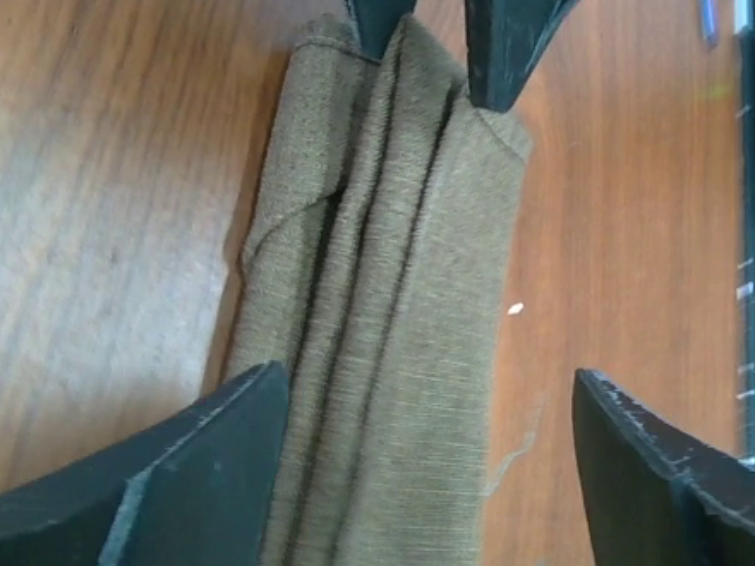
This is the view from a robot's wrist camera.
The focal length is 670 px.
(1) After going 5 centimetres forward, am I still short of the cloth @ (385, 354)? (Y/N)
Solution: N
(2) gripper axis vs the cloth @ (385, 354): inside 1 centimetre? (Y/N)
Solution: N
